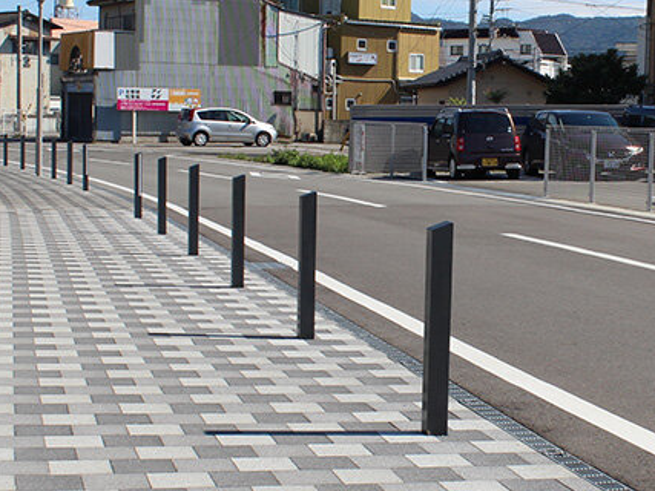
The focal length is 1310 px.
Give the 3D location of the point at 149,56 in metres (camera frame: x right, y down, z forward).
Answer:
(-8.55, -9.11, 63.47)

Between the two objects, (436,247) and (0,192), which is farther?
(0,192)

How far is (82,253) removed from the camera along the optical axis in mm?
14498

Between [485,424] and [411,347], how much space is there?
7.37 feet

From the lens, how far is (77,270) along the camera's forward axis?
12.9m

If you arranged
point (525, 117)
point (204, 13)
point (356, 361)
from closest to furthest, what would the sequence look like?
point (356, 361) → point (525, 117) → point (204, 13)

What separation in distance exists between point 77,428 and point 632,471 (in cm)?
263

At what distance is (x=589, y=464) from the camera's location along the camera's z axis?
19.5 feet

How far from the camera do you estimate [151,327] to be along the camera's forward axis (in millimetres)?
9473

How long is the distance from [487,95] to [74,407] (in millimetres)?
64179

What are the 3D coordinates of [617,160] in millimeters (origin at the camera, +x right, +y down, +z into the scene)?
(5202, -1527, 23348)

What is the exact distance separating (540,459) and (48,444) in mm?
2259

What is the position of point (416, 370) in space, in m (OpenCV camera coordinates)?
(0.55, 0.78, 8.09)

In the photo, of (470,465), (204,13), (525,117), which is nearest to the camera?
(470,465)

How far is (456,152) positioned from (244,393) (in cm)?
2537

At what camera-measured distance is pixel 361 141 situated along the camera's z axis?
35231 mm

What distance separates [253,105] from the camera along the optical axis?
6609 centimetres

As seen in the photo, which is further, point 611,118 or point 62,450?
point 611,118

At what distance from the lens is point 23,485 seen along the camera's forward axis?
210 inches

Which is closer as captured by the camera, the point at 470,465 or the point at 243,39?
the point at 470,465

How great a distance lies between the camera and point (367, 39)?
76.9m

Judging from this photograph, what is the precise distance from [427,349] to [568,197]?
19.0 metres

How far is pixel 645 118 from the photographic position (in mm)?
36340
